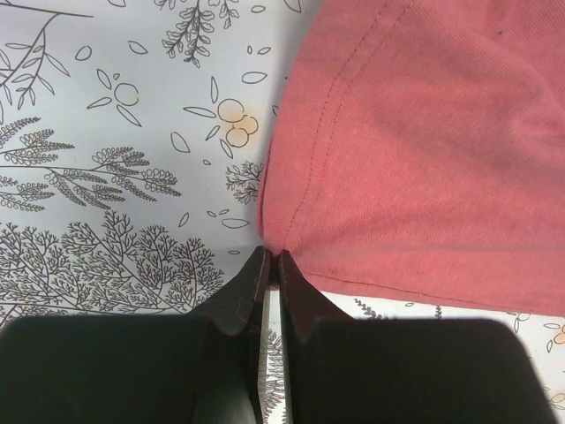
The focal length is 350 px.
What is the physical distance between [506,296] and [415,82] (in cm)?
12.3

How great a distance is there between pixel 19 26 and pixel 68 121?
0.031 meters

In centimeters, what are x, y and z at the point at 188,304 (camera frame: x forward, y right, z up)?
(15.9, -4.0, -4.1)

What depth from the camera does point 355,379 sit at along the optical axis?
0.034m

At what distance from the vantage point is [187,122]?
126 millimetres

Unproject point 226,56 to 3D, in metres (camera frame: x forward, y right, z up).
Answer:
(0.118, -0.017, 0.054)

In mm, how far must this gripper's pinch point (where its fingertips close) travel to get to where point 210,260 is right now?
27

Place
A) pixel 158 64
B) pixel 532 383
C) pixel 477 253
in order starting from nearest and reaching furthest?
pixel 532 383 → pixel 158 64 → pixel 477 253

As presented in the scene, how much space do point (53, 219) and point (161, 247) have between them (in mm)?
44

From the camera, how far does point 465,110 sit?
5.19 inches

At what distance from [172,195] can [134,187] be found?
0.015 metres

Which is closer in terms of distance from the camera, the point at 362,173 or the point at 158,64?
the point at 158,64

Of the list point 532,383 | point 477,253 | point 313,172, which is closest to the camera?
point 532,383

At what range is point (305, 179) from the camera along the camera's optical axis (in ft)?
0.455

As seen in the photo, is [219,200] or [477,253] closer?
[219,200]

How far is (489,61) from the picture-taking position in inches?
4.81

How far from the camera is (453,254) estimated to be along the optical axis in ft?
0.528

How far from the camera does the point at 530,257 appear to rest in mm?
167

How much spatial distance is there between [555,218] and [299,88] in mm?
132

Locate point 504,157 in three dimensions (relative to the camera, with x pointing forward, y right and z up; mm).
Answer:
(141, 94, 24)

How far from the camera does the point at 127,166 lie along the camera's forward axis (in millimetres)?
131

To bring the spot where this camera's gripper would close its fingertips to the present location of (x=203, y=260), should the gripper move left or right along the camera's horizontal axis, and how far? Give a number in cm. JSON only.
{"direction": "left", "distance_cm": 3.0}

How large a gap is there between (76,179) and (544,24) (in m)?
0.179

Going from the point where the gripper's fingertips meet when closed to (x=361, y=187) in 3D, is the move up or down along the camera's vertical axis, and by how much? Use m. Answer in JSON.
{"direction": "up", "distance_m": 0.029}

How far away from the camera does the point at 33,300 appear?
152 millimetres

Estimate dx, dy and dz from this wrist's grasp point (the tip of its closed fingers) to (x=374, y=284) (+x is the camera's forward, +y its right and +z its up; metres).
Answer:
(0.013, 0.048, -0.015)

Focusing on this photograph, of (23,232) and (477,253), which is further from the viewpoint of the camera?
(477,253)
